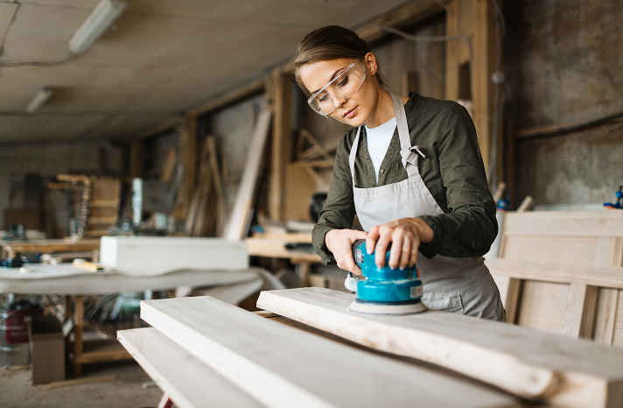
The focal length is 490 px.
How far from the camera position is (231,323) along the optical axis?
121cm

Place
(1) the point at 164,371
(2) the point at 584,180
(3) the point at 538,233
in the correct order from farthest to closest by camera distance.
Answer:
1. (2) the point at 584,180
2. (3) the point at 538,233
3. (1) the point at 164,371

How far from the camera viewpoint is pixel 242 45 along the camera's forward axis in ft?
18.7

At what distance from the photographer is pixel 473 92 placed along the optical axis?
3926 millimetres

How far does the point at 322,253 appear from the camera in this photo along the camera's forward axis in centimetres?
150

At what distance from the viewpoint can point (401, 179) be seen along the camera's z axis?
148cm

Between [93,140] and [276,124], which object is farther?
[93,140]

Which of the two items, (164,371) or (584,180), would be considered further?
(584,180)

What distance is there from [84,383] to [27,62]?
389 cm

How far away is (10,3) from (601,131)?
15.1 ft

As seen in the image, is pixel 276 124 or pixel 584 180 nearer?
pixel 584 180

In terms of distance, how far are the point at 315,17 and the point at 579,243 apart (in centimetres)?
339

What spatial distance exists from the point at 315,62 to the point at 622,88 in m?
2.70

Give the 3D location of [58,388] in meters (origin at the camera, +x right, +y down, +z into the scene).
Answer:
(-1.81, 1.31, 3.49)

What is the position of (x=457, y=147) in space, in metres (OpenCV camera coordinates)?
(0.39, -0.15, 1.32)

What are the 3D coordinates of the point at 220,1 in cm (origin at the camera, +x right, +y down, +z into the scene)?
(-81, -180, 435)

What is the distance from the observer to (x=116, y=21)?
4.65 m

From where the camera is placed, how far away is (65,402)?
10.5 feet

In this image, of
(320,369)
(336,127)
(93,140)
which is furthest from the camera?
(93,140)

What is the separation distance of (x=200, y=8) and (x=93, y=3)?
35.7 inches

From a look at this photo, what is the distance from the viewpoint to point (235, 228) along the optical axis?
271 inches

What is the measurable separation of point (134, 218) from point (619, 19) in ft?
18.1

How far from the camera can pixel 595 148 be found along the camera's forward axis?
11.1 feet
